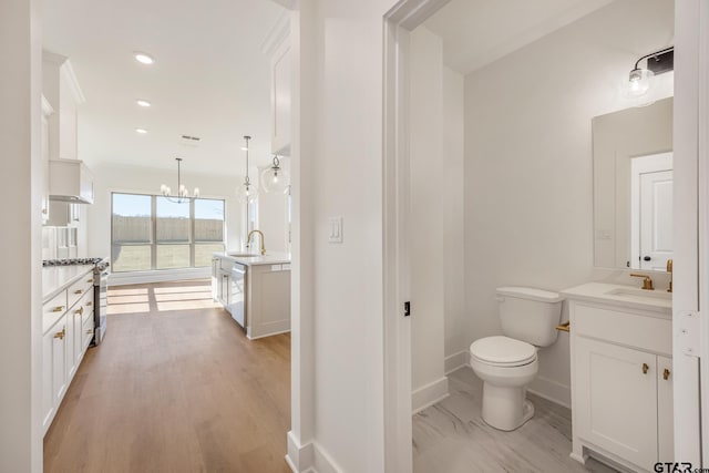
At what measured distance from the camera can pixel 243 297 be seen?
3.68 meters

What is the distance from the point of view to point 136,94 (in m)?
3.36

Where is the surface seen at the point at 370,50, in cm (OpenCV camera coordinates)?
(7, -76, 119)

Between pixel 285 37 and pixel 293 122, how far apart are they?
1.16 m

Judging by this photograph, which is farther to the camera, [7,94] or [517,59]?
[517,59]

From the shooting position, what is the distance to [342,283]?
1.35m

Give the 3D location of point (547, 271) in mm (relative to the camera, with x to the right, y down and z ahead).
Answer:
(1460, 268, 2193)

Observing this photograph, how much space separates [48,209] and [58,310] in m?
1.45

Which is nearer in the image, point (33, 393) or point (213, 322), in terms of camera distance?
point (33, 393)

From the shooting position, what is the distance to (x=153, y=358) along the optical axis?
9.70 ft

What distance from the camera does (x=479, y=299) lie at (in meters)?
2.66

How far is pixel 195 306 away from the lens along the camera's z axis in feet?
16.4

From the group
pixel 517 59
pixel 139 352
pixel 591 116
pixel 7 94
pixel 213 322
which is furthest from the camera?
pixel 213 322

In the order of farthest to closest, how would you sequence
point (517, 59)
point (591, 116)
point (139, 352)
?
point (139, 352) → point (517, 59) → point (591, 116)

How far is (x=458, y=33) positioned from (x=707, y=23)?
2.00 meters

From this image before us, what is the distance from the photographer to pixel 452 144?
8.83 feet

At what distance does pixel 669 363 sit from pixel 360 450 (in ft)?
4.64

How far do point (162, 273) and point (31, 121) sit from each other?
7411 mm

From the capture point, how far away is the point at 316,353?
1544mm

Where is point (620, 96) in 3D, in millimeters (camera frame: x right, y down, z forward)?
(1693, -887, 1846)

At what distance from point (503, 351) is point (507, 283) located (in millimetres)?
743

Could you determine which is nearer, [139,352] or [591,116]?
[591,116]

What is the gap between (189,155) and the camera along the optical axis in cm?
600
